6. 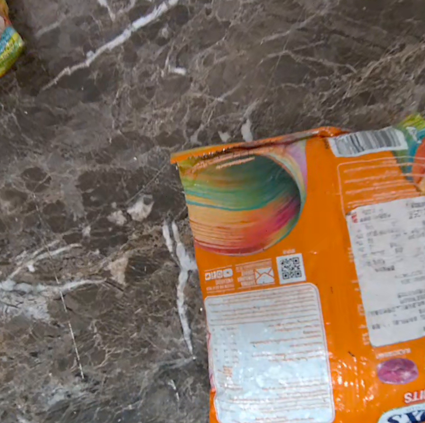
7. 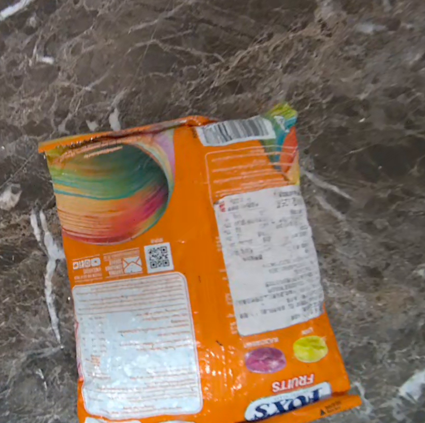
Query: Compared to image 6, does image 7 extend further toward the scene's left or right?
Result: right
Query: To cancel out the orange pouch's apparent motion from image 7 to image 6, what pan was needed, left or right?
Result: right
